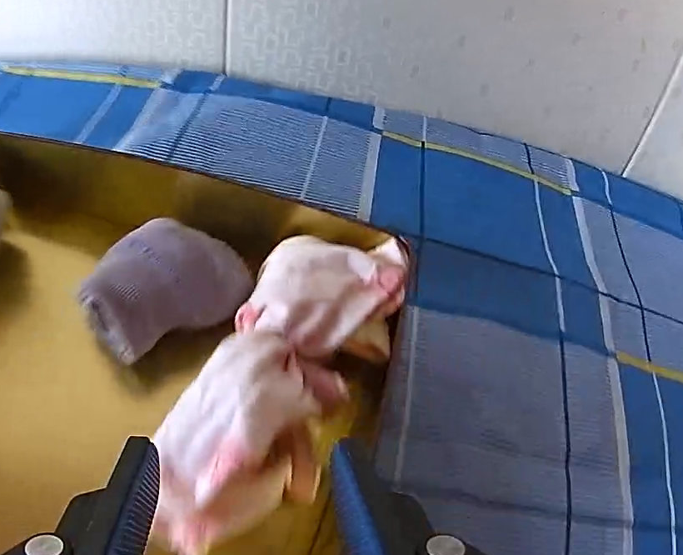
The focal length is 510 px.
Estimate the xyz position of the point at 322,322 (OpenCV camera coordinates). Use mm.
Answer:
(-7, 18, 200)

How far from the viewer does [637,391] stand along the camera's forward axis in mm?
276

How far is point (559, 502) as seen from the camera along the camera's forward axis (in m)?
0.220

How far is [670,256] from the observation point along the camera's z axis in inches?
14.79

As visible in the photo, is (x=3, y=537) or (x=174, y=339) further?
(x=174, y=339)

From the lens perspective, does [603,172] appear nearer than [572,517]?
No

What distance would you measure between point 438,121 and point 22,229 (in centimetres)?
31.8

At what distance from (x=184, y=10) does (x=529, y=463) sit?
385 mm

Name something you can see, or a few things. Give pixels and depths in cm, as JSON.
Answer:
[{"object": "checked bedspread", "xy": [628, 332], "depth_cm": 30.6}, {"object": "purple roll", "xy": [163, 281], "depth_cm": 21.7}]

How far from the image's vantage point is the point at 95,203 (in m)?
0.277

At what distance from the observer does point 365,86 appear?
1.271ft

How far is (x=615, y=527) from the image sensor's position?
21.4 cm

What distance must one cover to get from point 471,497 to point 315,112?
293 mm

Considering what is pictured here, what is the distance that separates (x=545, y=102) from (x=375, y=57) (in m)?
0.140

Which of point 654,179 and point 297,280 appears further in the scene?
point 654,179

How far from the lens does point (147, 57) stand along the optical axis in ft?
1.246

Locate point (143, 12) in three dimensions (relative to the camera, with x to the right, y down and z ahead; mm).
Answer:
(-148, -216, 351)

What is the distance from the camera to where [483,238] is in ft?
1.095
